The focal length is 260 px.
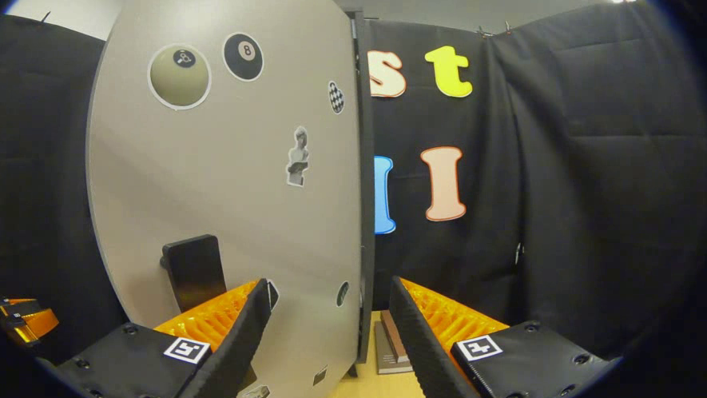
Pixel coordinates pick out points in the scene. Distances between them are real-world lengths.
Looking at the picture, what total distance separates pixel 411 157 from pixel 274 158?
76.9 cm

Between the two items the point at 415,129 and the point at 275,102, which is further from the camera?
the point at 415,129

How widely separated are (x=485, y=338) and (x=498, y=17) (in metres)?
1.477

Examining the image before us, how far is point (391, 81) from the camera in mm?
884

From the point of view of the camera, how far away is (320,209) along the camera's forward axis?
0.953 ft

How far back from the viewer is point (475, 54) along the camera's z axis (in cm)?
95.4

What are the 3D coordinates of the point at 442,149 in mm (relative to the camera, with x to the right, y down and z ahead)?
(349, -208, 931)

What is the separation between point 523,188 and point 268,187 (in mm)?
966

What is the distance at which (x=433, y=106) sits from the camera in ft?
3.037

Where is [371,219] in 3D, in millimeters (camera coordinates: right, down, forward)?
(28, 37, 408)

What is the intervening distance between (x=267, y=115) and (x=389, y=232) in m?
0.767

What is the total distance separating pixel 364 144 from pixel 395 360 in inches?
24.63

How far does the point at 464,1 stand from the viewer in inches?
32.48

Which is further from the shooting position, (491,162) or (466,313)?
(491,162)

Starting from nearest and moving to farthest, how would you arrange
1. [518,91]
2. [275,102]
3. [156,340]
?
[156,340] < [275,102] < [518,91]

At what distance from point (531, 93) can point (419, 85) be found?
0.489m

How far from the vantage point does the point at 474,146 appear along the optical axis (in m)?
0.955

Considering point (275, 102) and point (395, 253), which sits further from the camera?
point (395, 253)

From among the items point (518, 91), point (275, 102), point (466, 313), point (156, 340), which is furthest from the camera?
point (518, 91)

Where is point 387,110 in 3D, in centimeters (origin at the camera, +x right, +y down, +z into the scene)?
(12.9, -36.4, 88.5)

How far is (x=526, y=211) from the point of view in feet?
2.677

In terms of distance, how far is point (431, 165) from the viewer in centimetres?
92.6

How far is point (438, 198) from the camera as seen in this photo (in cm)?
93.7
